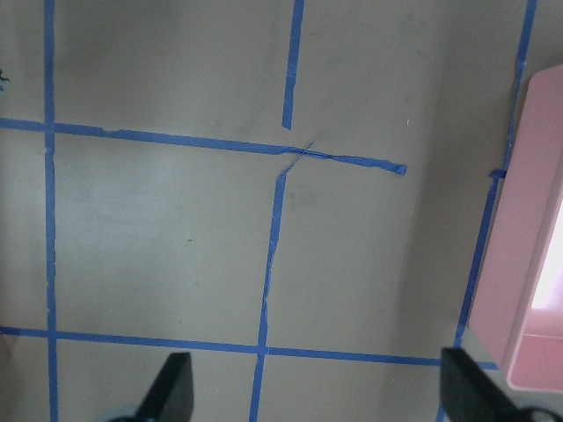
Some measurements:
- Depth to the spot at pixel 364,190, please.
(A) 45.5cm (B) 79.6cm
- (A)
- How far away from the viewer does the spot at pixel 239,267 sit?
(A) 31.1cm (B) 70.6cm (C) 46.8cm (D) 106.4cm
- (C)
- Is the spot at pixel 211,374 further back in the scene than the spot at pixel 314,41?
(A) No (B) Yes
- (B)
- In this picture, how far from the camera is the spot at pixel 403,40?
(A) 62.3cm (B) 28.7cm (C) 42.3cm (D) 19.4cm
- (C)
- Tell me the distance from the camera to the spot at pixel 506,280.
(A) 80.8cm (B) 42.6cm (C) 153.4cm
- (B)
- Looking at this photo, what's the depth of the spot at pixel 455,115?
(A) 25.1cm (B) 44.1cm
- (B)
